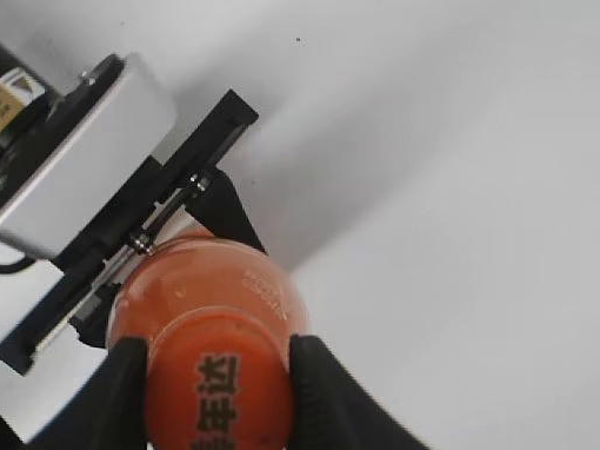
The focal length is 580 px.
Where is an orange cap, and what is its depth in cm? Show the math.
Position in the image: (219, 403)
Opposite edges: (146, 396), (291, 396)
Size in the image = 291 − 146 = 145 px
Physical size ≈ 2.7 cm
Distance from the camera = focal length × physical size ÷ size in the image = 580 × 2.7 ÷ 145 = 10.8 cm
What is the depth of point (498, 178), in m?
0.345
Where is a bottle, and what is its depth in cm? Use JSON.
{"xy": [232, 288], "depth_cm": 13.7}
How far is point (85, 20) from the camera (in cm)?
33.8
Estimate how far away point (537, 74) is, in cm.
34.0
